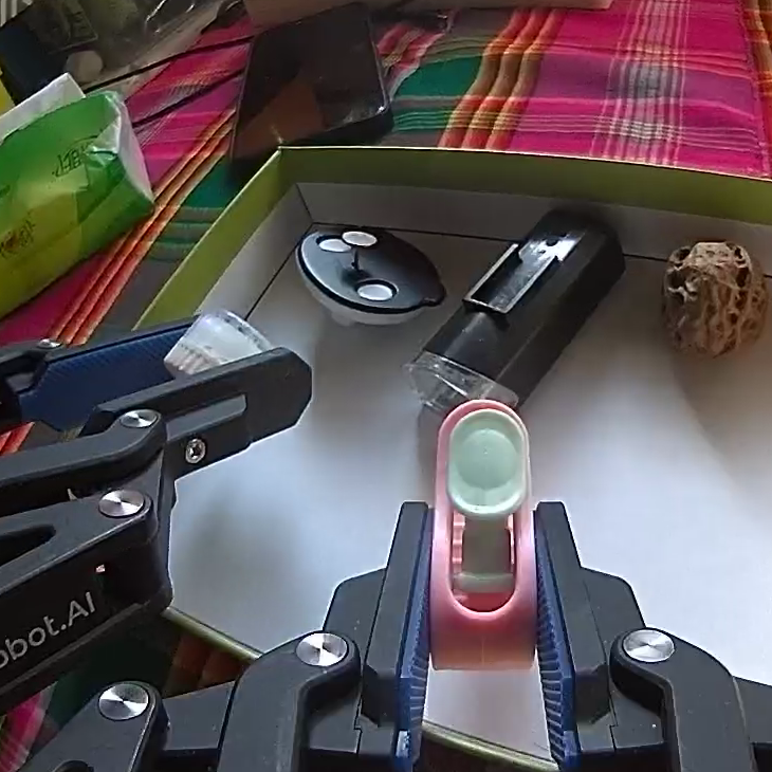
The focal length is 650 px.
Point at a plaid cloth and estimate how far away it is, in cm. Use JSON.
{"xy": [746, 62], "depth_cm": 26.1}
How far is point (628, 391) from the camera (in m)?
0.165
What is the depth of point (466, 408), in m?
0.122
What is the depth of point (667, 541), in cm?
14.0
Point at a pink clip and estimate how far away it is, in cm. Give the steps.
Position in the image: (481, 507)
Edges: (433, 534), (533, 534)
Span in the image = 533 - 433 = 100 px
True span ~ 1.7 cm
Depth = focal length * true span / span in the image = 650 * 1.7 / 100 = 11.1 cm
